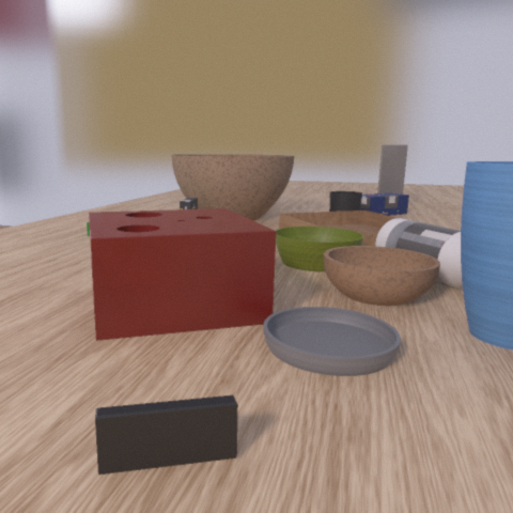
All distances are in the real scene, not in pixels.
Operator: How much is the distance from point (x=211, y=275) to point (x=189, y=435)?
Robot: around 147 mm
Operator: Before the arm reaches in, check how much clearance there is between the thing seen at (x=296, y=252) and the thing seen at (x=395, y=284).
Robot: around 24 mm
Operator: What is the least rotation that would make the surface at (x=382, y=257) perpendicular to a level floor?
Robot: around 10 degrees
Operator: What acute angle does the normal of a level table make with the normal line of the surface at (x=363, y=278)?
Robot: around 82 degrees
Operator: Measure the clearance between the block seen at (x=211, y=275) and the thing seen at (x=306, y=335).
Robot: around 9 mm
